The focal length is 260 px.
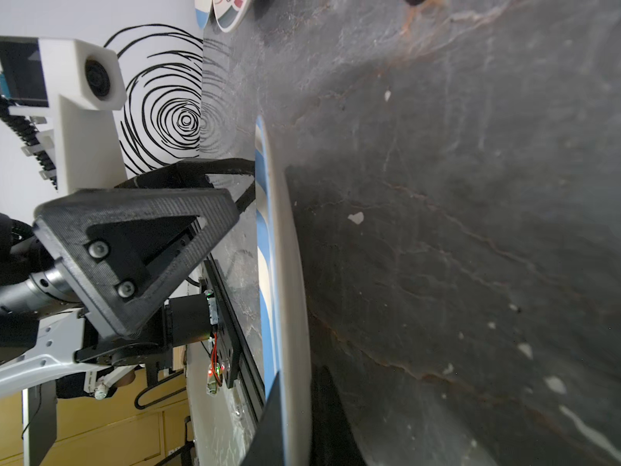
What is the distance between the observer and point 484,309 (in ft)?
0.282

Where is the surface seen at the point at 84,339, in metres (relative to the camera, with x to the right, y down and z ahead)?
(-0.249, 0.110, 0.276)

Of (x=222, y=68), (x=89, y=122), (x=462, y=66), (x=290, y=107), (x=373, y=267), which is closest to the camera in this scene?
(x=462, y=66)

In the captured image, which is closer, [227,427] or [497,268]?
[497,268]

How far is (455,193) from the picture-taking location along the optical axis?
9.3cm

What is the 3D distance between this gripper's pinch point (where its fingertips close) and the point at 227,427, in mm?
354

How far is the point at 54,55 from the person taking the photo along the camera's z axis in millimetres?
127

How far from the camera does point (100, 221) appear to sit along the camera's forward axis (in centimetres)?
11.1

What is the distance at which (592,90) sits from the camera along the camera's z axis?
65 mm

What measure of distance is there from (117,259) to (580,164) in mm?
169

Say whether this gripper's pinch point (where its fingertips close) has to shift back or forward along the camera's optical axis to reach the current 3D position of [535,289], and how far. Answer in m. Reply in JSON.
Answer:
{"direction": "back", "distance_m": 0.019}

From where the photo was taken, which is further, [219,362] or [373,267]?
[219,362]

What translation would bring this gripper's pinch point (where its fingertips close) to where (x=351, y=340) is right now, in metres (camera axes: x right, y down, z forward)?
(0.026, 0.004, 0.047)

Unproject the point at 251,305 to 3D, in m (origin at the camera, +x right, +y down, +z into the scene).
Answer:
(-0.063, 0.071, 0.274)

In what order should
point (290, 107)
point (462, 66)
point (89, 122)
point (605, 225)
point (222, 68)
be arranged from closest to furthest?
point (605, 225) < point (462, 66) < point (89, 122) < point (290, 107) < point (222, 68)

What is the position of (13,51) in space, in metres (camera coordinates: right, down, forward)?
(-0.152, -0.087, 0.126)

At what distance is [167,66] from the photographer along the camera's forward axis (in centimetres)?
49.3

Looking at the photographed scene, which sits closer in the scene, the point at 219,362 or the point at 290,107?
the point at 290,107

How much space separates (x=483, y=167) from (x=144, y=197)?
133 millimetres

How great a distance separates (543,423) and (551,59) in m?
0.092

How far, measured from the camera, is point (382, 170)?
0.120 metres

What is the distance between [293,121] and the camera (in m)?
0.186

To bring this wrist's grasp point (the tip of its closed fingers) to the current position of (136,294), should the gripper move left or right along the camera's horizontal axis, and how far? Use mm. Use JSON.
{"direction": "left", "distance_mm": 80}

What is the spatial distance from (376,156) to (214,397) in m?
0.479

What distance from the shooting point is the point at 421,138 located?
0.103 metres

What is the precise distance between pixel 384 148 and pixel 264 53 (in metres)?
0.169

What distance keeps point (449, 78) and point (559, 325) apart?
79mm
